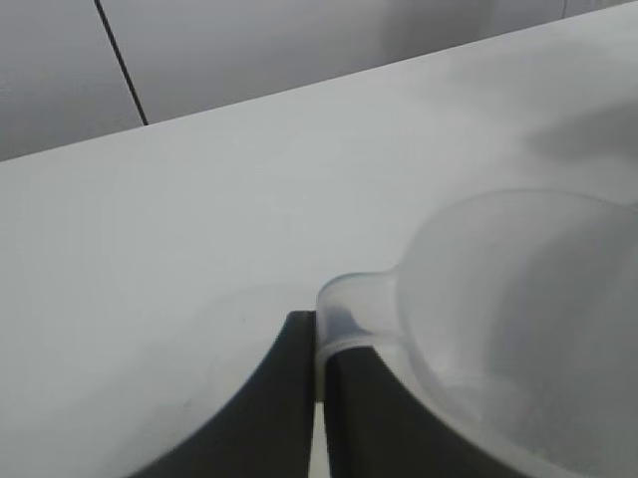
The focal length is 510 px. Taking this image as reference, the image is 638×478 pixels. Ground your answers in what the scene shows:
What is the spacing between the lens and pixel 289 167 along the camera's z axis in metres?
0.301

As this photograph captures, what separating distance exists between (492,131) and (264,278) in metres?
0.162

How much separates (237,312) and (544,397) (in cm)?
12.6

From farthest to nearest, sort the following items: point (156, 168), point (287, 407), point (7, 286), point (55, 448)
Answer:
point (156, 168)
point (7, 286)
point (55, 448)
point (287, 407)

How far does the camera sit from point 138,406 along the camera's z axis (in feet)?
0.654

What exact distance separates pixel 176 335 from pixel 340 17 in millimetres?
284

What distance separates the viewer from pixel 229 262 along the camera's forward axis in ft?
0.823

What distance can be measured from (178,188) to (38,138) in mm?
142

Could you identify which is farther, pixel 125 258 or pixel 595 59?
pixel 595 59

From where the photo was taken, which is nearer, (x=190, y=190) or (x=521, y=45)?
(x=190, y=190)

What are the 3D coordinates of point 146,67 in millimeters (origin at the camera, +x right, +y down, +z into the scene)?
(-126, -112, 364)

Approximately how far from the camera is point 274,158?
310 millimetres

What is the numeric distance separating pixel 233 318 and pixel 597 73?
28.2cm

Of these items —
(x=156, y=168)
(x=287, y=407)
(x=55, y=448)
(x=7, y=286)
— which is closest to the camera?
(x=287, y=407)

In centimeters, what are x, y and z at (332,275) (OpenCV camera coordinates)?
(0.3, 2.3, 23.6)

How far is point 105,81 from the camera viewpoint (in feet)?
1.174

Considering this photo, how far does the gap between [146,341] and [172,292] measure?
0.027 metres

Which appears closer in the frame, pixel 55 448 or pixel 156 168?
pixel 55 448

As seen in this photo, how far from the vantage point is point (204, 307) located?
0.761 feet

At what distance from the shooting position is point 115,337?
0.225m

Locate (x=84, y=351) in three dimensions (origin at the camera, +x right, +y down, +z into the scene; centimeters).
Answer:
(-10.3, 5.4, 22.2)

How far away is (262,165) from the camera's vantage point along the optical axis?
0.306 m

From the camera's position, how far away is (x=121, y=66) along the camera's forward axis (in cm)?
35.6
